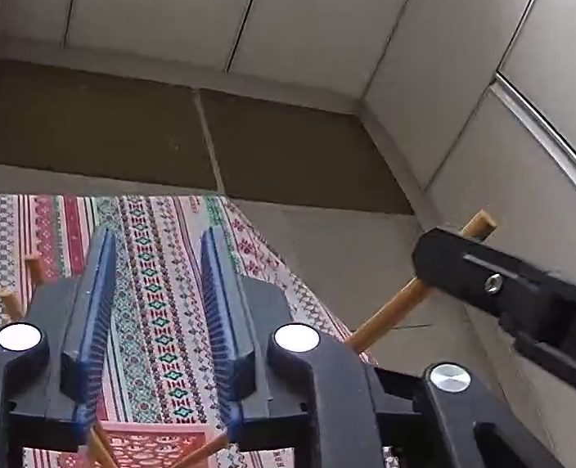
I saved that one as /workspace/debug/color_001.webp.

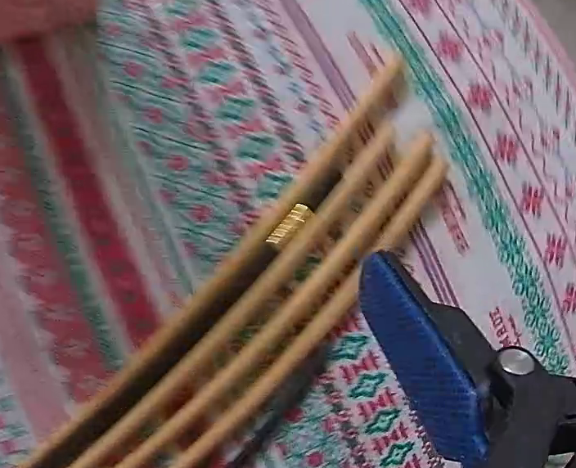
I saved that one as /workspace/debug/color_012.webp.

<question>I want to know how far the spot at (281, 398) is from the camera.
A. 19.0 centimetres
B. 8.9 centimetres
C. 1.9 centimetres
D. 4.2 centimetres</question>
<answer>A</answer>
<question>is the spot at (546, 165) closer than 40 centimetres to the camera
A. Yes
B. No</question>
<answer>A</answer>
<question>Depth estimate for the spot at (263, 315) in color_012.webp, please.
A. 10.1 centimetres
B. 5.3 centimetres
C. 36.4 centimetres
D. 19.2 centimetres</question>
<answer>D</answer>
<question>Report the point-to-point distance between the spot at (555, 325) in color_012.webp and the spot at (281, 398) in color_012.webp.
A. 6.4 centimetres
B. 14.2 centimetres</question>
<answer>B</answer>
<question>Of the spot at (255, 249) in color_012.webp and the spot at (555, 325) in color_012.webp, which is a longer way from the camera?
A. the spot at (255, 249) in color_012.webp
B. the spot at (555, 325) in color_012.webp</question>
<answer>B</answer>
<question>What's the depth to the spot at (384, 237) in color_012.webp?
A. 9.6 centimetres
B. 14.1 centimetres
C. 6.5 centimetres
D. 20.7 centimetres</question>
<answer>D</answer>
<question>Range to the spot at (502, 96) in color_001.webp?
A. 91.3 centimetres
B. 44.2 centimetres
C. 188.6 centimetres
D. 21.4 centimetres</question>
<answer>A</answer>
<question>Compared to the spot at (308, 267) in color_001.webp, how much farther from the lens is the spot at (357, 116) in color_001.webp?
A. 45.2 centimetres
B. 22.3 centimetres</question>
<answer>A</answer>
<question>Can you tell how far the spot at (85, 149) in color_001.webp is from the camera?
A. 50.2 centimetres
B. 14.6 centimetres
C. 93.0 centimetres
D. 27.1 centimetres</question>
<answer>C</answer>
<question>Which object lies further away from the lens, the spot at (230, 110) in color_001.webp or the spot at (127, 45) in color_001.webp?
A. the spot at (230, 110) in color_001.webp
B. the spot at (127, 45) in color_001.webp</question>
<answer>A</answer>
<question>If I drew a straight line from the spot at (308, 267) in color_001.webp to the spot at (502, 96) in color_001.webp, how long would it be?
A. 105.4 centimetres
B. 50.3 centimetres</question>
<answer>B</answer>
